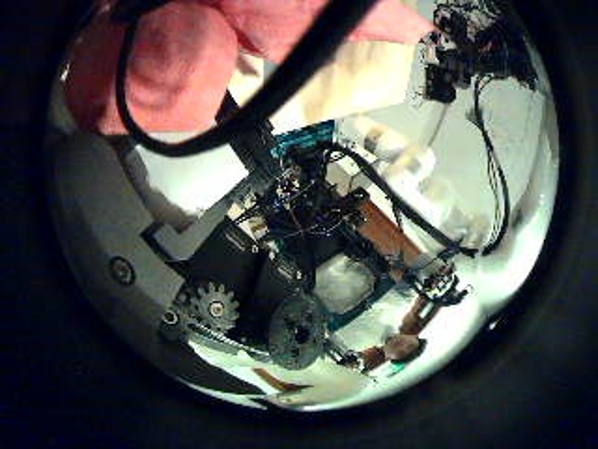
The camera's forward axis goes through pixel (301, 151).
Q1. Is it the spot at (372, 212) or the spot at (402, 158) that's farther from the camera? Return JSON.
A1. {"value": "spot at (372, 212)"}

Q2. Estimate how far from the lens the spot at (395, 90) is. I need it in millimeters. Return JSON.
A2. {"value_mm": 495}

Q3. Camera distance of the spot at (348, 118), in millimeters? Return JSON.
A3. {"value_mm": 455}

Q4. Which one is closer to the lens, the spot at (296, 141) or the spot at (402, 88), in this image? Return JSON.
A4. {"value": "spot at (296, 141)"}

